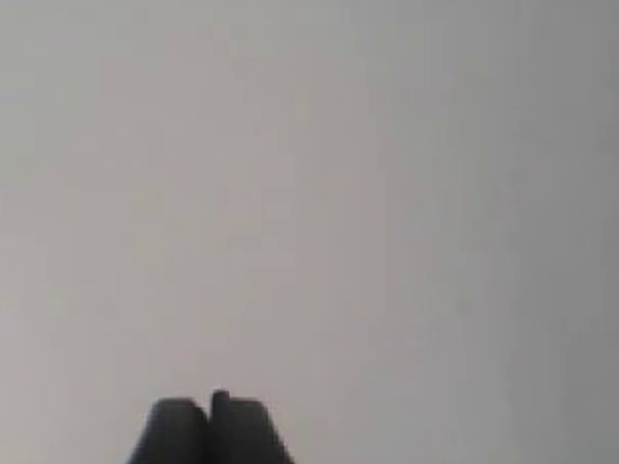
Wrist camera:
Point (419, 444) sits 33 cm from the camera.
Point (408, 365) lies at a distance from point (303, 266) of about 5 cm.
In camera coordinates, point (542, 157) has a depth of 35 cm.
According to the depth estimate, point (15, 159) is 35 cm from the camera.
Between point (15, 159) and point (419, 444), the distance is 17 cm.
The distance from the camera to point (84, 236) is 34 cm.
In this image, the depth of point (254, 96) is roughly 35 cm.
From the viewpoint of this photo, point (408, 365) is 33 cm away.
